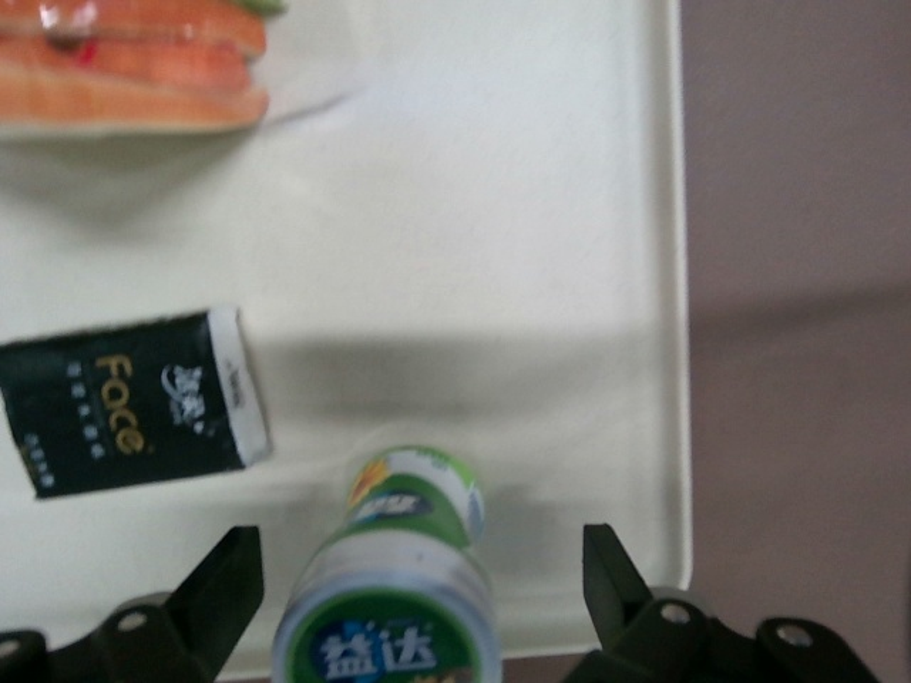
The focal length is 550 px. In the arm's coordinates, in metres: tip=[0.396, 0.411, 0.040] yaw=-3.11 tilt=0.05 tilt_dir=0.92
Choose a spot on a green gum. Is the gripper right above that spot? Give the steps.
Green gum: pixel (406, 599)
Going straight down, the gripper lands at: (427, 530)
Offset right in the picture ≈ -0.001 m
Offset up in the picture ≈ 0.003 m
Picture right, in the arm's axes = (cos(yaw), sin(yaw)) = (cos(-3.11), sin(-3.11)) = (-1.000, -0.032)
Picture up, in the arm's axes = (-sin(yaw), cos(yaw)) = (0.032, -1.000)
Move = offset right × picture right + offset up × picture up = -0.001 × (-1.000, -0.032) + 0.003 × (0.032, -1.000) = (0.001, -0.003) m
Target = tip + move = (0.396, 0.411) + (0.001, -0.003) = (0.397, 0.408) m
Length of the move = √(0.001² + (-0.003)²) = 0.003 m
Lined up (within 0.02 m)? 0.003 < 0.02, so yes
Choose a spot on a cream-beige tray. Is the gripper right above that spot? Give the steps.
Cream-beige tray: pixel (498, 214)
Going straight down, the gripper lands at: (427, 530)
Offset right in the picture ≈ 0.023 m
Offset up in the picture ≈ 0.090 m
Picture right, in the arm's axes = (cos(yaw), sin(yaw)) = (cos(-3.11), sin(-3.11)) = (-1.000, -0.032)
Picture up, in the arm's axes = (-sin(yaw), cos(yaw)) = (0.032, -1.000)
Move = offset right × picture right + offset up × picture up = 0.023 × (-1.000, -0.032) + 0.090 × (0.032, -1.000) = (-0.020, -0.091) m
Target = tip + move = (0.396, 0.411) + (-0.020, -0.091) = (0.376, 0.320) m
Length of the move = √((-0.020)² + (-0.091)²) = 0.093 m
Lined up (within 0.02 m)? 0.093 ≥ 0.02, so no
